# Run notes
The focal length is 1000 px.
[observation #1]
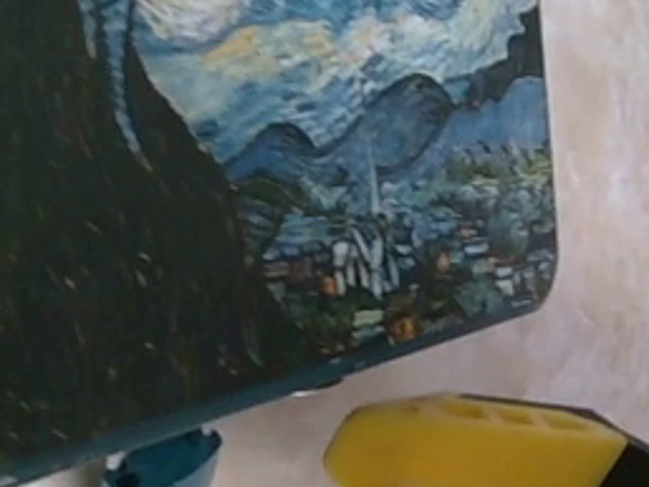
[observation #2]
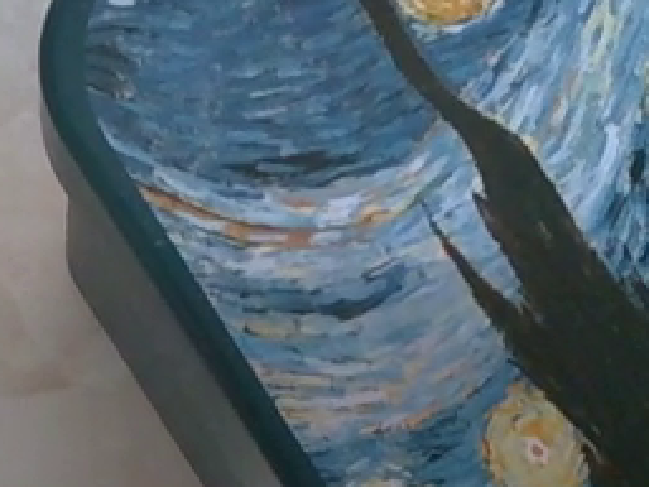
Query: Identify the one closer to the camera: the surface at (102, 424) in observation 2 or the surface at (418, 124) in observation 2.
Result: surface at (418, 124) in observation 2
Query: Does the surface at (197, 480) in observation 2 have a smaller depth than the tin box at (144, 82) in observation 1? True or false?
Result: False
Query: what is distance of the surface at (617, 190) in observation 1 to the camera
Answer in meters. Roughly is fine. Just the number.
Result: 0.47
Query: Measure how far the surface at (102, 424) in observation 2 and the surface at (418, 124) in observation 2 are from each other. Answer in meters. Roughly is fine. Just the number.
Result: 0.08
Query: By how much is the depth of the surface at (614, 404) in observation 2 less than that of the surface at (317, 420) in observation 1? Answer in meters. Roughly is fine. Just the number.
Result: 0.18
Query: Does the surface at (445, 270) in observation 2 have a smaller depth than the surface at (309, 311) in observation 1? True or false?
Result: True
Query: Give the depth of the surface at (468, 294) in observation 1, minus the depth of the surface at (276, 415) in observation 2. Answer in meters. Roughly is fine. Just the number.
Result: 0.10
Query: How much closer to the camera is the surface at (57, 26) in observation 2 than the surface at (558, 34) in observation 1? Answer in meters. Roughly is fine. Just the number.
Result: 0.34
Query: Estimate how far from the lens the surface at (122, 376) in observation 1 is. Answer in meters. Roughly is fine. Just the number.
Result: 0.12
